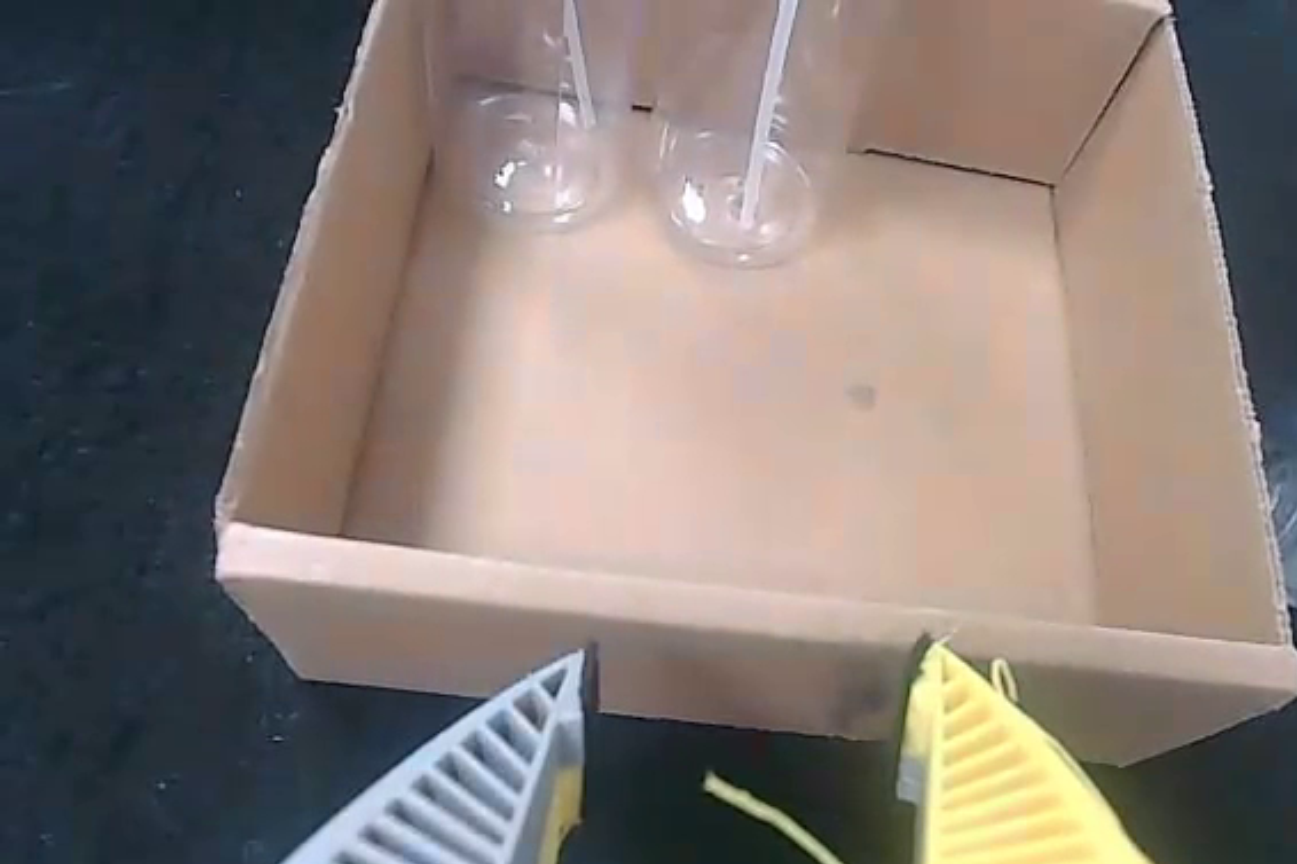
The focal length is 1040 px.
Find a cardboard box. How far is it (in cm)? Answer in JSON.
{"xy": [757, 652], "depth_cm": 15.3}
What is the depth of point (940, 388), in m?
0.238
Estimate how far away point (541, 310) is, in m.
0.231
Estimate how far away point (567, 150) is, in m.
0.241
